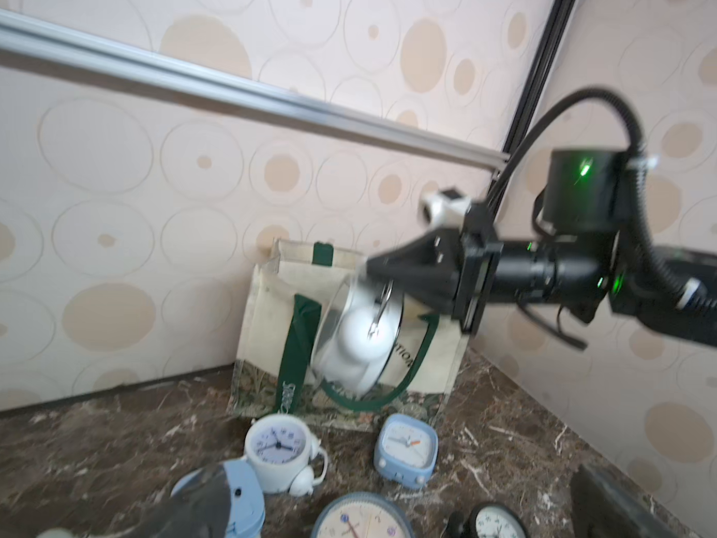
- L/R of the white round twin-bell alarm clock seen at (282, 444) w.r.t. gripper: Left
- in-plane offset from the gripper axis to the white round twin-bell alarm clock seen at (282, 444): 6.4 in to the left, then 12.2 in down
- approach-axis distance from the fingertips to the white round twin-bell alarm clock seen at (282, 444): 10.7 in
